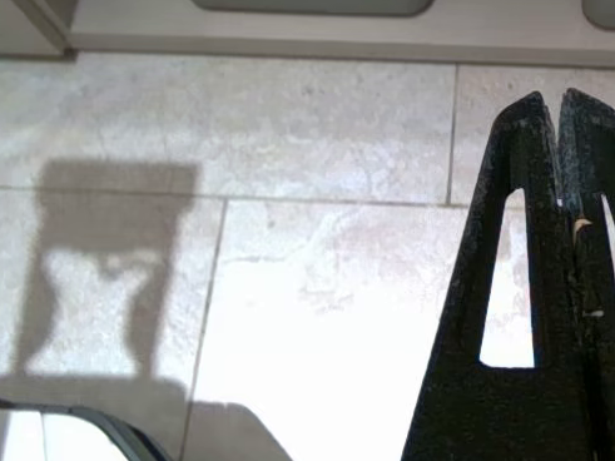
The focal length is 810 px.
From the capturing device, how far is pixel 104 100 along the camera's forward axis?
77.2cm

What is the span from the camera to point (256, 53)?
0.744 metres

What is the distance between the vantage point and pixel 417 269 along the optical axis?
2.185 ft

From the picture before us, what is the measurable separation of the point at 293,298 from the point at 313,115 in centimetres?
16.2

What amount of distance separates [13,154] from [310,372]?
33.2 cm

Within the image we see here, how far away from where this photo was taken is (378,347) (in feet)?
2.146

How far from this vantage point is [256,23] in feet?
2.371

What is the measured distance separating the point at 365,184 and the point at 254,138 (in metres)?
0.108

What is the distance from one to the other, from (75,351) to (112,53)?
0.876ft

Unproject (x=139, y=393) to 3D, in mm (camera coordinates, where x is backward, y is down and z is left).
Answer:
(-689, 124, 124)

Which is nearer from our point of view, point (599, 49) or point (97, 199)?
point (599, 49)

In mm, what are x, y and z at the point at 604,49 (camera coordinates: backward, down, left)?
(-648, -154, -251)

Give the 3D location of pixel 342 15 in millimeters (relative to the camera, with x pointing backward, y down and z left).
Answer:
(-704, -188, -31)

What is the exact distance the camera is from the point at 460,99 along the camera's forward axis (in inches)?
27.59

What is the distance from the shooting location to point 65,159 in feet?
2.502

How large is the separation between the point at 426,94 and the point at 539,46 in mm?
109

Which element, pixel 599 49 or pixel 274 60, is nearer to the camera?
pixel 599 49

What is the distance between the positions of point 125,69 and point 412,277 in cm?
32.8

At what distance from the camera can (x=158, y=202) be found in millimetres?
733

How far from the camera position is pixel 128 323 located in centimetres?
70.8
